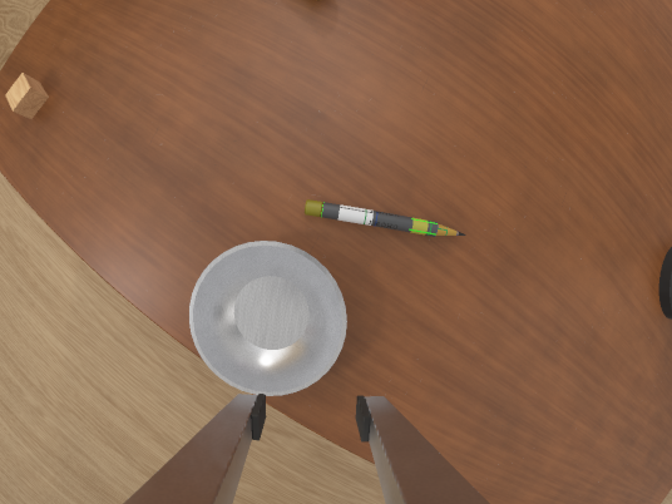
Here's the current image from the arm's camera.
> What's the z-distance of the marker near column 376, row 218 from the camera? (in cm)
Approximately 24.6 centimeters.
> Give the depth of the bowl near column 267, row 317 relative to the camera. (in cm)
Approximately 25.0 centimeters.
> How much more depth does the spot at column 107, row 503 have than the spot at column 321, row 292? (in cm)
Approximately 64.8 centimeters.
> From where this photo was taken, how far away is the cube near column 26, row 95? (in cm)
Approximately 21.1 centimeters.
